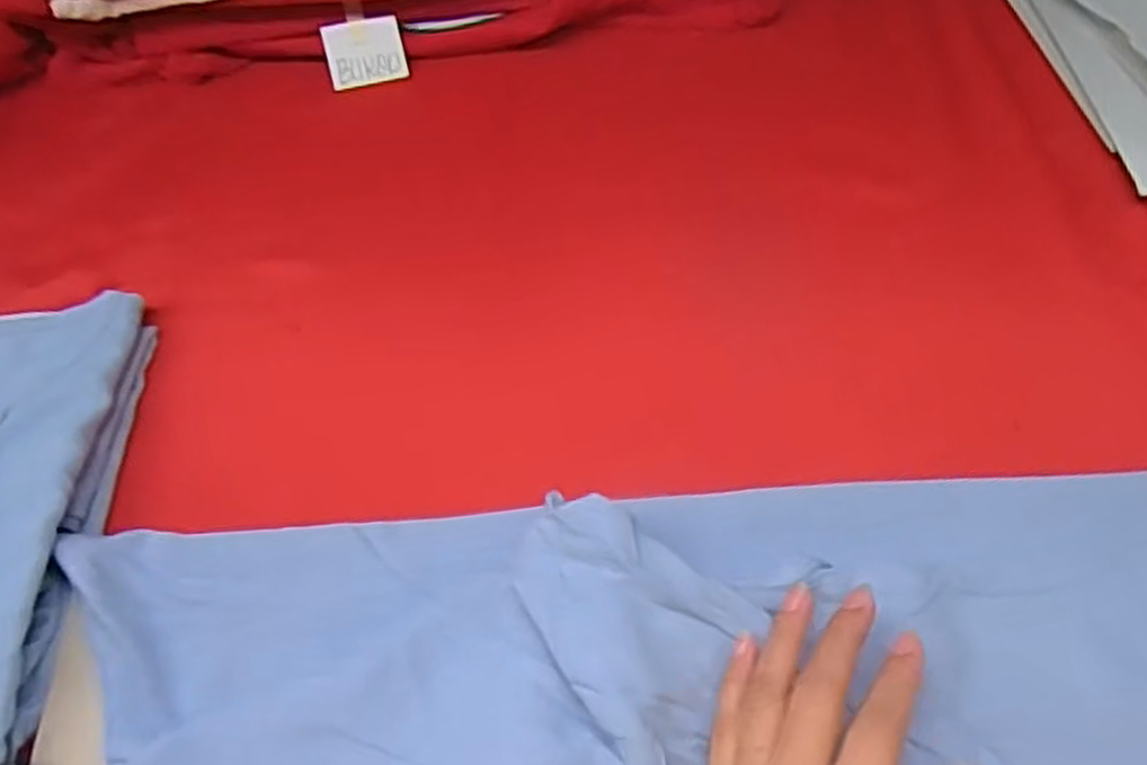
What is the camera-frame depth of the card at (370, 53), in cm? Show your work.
Opposite edges: (326, 60), (403, 44)
Actual size across the line of sight: about 5.5 cm
Size in pixels = sqrt((403 - 326)^2 + (60 - 44)^2) = 79 px
Focal length: about 870 px
Distance from the camera = focal length * actual size / size in pixels = 870 * 5.5 / 79 = 60.6 cm
